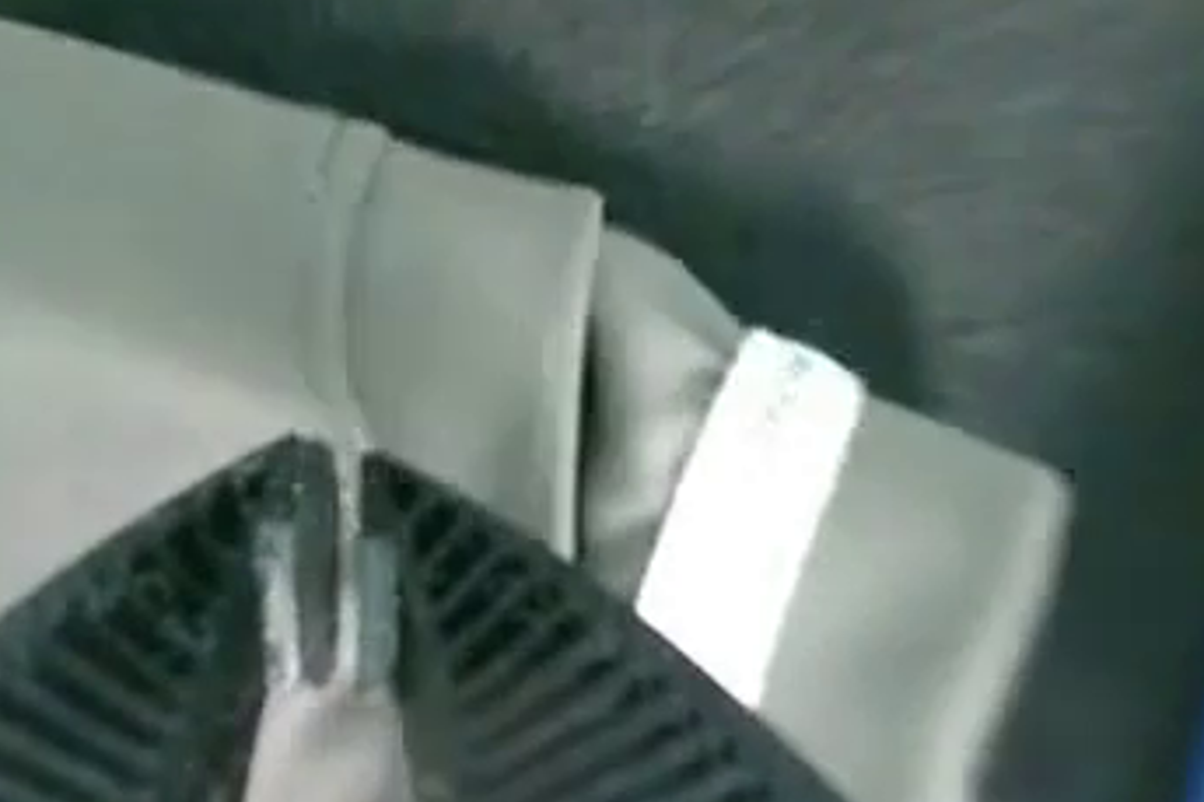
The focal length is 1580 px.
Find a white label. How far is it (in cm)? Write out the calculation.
Pixel: (764, 467)
Edges: (677, 490), (812, 538)
Span in the image = √((812 − 677)² + (538 − 490)²) = 143 px
Physical span ≈ 1.3 cm
Distance = focal length × physical span ÷ span in the image = 1580 × 1.3 ÷ 143 = 14.4 cm
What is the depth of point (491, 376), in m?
0.136
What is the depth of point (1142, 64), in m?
0.150
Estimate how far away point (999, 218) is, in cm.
15.3
